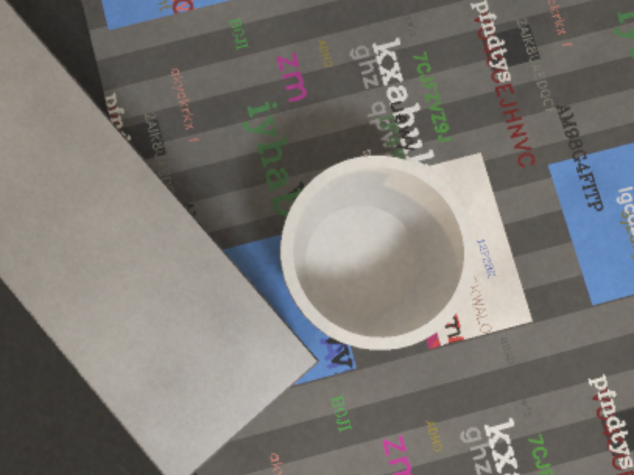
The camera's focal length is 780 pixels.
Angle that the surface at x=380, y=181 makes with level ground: 84°
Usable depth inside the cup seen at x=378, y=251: 5.3 cm
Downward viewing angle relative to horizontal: 82°
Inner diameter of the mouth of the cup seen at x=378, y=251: 7.1 cm
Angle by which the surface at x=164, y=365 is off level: 0°
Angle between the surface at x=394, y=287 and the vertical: 90°
